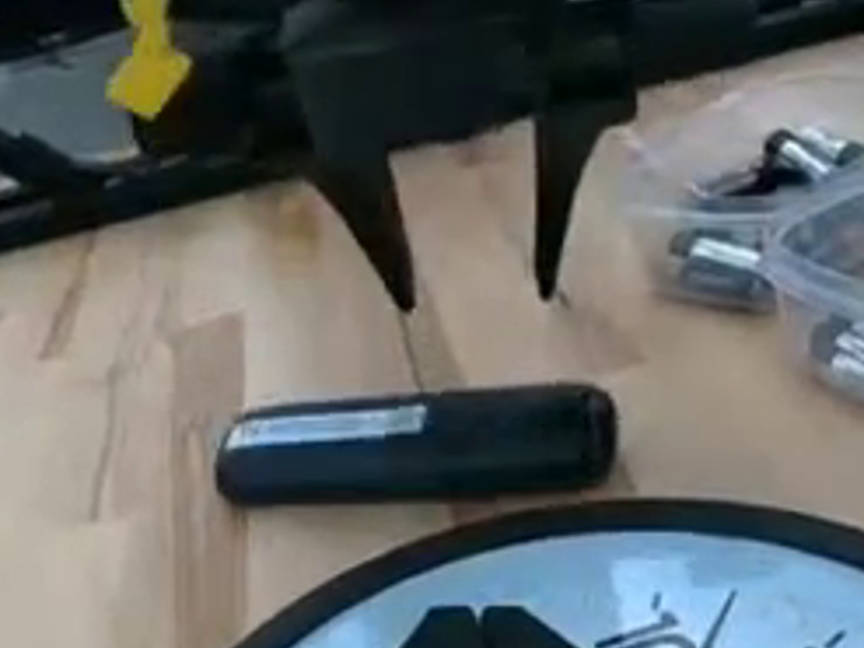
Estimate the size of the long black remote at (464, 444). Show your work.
Real size ≈ 13.8 cm
Edges: (217, 464), (618, 433)
Size in pixels = sqrt((618 - 217)^2 + (464 - 433)^2) = 402 px
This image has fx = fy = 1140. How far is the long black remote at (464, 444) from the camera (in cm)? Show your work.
Distance from the camera = focal length * real size / size in pixels = 1140 * 13.8 / 402 = 39.1 cm
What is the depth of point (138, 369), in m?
0.514
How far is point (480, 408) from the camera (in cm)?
37.6
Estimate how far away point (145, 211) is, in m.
0.721
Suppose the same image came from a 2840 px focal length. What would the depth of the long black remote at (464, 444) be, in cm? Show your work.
Distance from the camera = focal length * real size / size in pixels = 2840 * 13.8 / 402 = 97.5 cm
